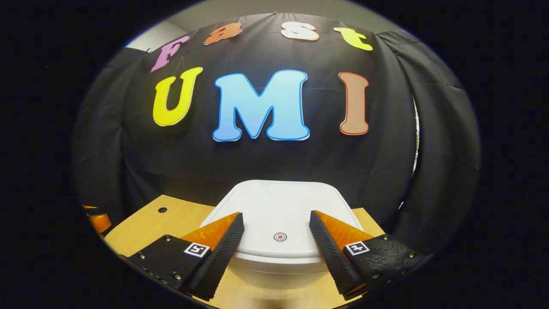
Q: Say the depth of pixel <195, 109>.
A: Looks like 0.446 metres.
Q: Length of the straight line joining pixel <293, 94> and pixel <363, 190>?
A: I'd say 0.547 metres.
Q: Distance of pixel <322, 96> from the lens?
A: Looks like 0.423 metres.
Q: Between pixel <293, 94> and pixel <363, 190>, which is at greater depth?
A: It's pixel <363, 190>.
